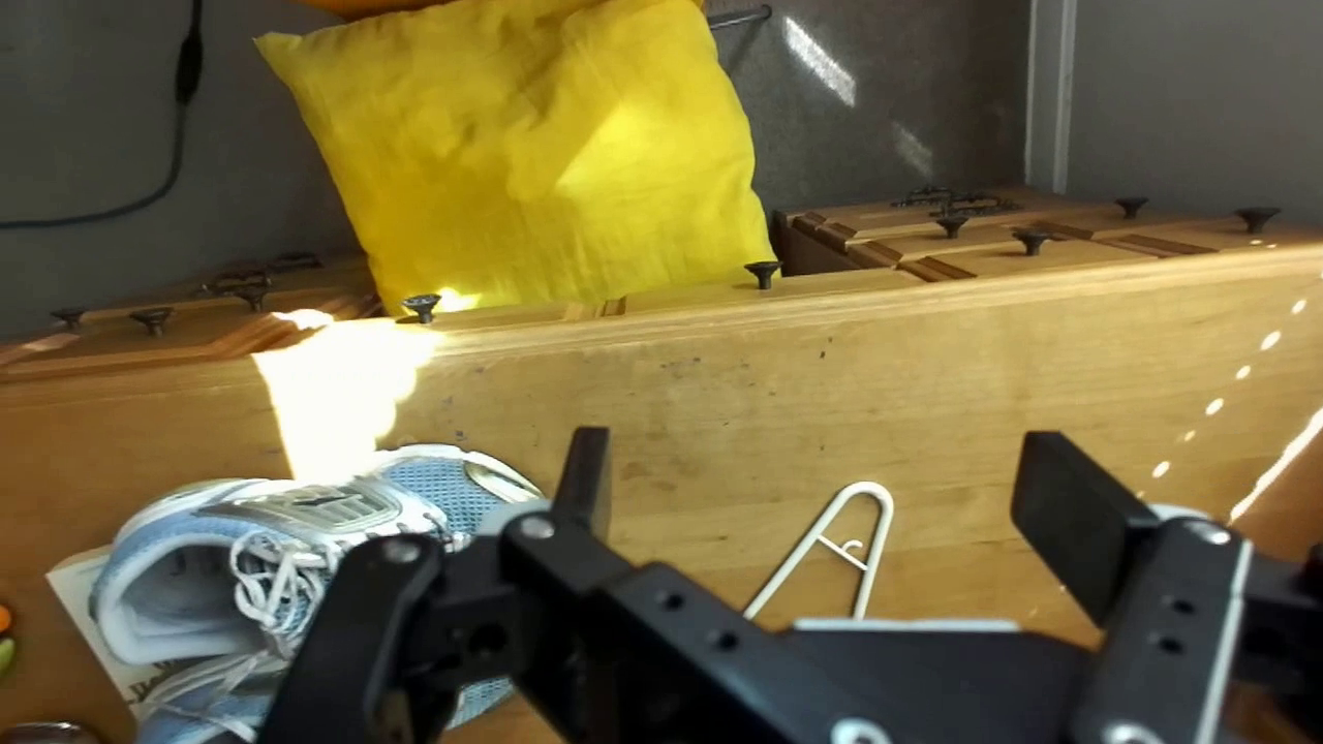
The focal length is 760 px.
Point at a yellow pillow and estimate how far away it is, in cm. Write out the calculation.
Pixel: (537, 155)
Opposite edges: (324, 159), (755, 159)
Apparent size = 755 - 324 = 431 px
Physical size ≈ 41.1 cm
Distance = focal length · physical size / apparent size = 760 · 41.1 / 431 = 72.5 cm
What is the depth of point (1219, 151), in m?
0.857
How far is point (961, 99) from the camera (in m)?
1.225
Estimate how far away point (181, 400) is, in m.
0.508
